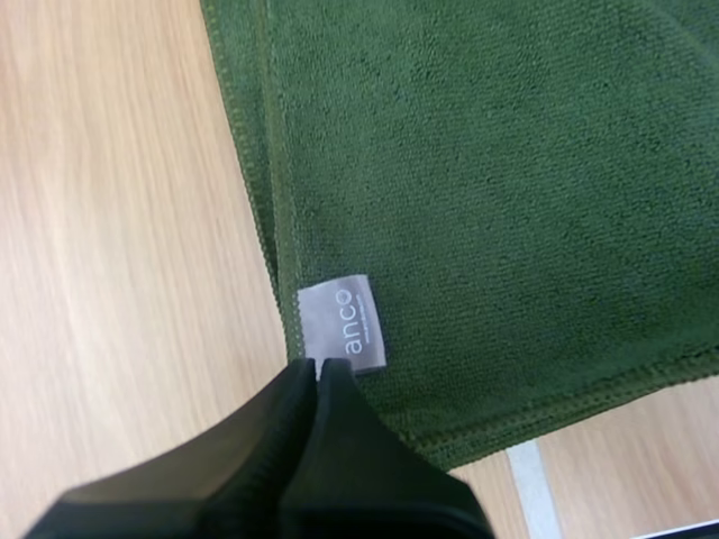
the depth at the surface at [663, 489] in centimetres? I'd say 16.2 cm.
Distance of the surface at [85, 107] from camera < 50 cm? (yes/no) Yes.
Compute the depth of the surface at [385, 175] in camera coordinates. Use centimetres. Maybe 17.1 cm.
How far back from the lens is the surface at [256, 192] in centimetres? About 17.5 cm.
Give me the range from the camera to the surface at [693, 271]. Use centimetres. Looks like 16.3 cm.
